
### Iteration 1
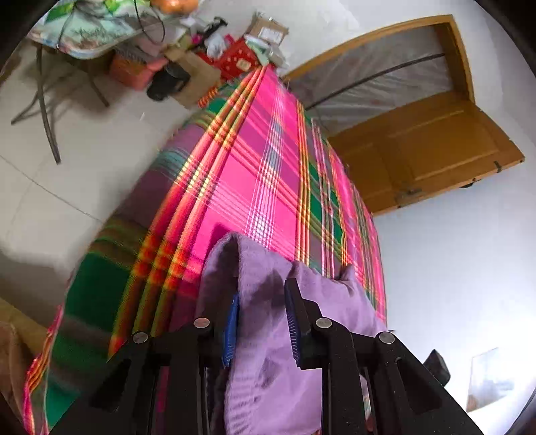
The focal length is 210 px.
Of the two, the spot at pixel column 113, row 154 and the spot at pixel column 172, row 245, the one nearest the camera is the spot at pixel column 172, row 245.
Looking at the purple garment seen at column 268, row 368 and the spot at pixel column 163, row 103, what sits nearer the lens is the purple garment seen at column 268, row 368.
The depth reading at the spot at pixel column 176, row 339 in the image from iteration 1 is 6.6 cm.
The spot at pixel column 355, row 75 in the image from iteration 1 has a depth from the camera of 123.4 cm.

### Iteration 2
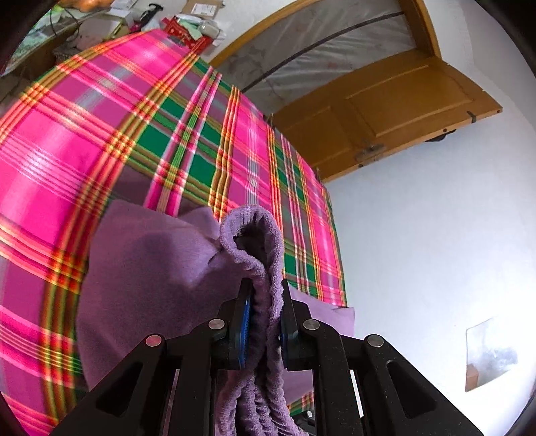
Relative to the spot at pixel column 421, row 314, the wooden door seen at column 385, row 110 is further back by 19.2 cm.
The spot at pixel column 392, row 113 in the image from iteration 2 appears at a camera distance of 93.2 cm.

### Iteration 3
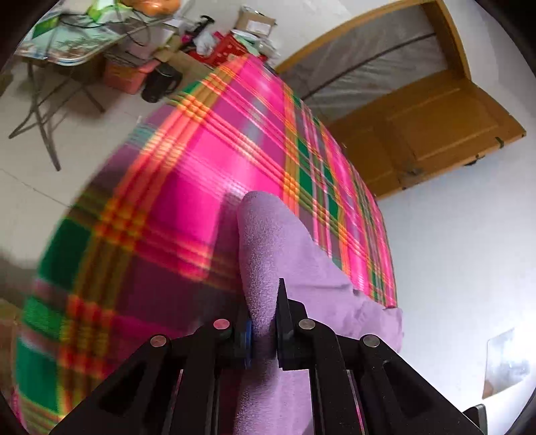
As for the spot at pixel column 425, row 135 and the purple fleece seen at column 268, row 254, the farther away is the spot at pixel column 425, row 135.
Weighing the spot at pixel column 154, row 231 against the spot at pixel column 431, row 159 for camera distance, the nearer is the spot at pixel column 154, row 231.
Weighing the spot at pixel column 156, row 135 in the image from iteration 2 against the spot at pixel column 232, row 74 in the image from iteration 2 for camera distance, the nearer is the spot at pixel column 156, row 135 in the image from iteration 2.
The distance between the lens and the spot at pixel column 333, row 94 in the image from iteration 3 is 149.0 cm.

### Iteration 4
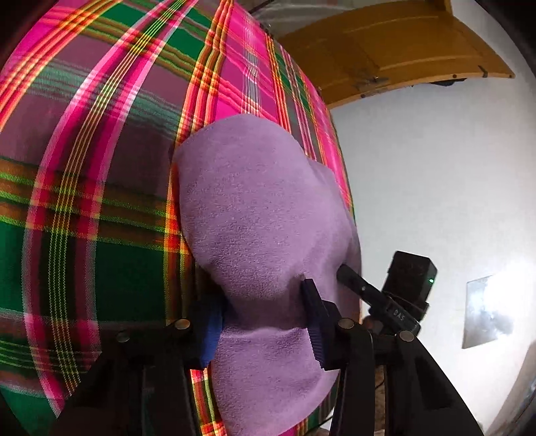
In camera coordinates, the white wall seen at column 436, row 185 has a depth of 77.8 cm.
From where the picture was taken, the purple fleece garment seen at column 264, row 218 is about 11.9 cm away.
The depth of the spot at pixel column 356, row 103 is 103.6 cm.
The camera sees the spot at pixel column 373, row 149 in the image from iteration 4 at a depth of 98.7 cm.
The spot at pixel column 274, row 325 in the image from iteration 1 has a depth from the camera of 12.3 cm.
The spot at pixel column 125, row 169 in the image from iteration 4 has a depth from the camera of 9.4 cm.
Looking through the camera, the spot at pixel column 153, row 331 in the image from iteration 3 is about 9.2 cm away.
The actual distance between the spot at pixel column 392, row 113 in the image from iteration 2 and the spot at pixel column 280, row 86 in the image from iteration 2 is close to 102.2 cm.
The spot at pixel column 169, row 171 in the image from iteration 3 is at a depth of 13.1 cm.
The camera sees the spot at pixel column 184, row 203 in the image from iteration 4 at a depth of 11.4 cm.
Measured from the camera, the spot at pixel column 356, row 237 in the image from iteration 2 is 114.4 cm away.
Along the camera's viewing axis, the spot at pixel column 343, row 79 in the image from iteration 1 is 128.9 cm out.
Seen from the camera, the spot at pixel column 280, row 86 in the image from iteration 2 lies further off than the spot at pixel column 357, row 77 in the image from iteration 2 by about 26.0 cm.
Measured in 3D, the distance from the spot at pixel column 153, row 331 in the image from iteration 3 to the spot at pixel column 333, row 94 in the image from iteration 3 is 199.8 cm.
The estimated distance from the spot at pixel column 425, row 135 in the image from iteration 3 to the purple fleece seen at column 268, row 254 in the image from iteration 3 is 148.3 cm.
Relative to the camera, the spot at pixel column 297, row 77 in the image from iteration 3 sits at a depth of 136.4 cm.
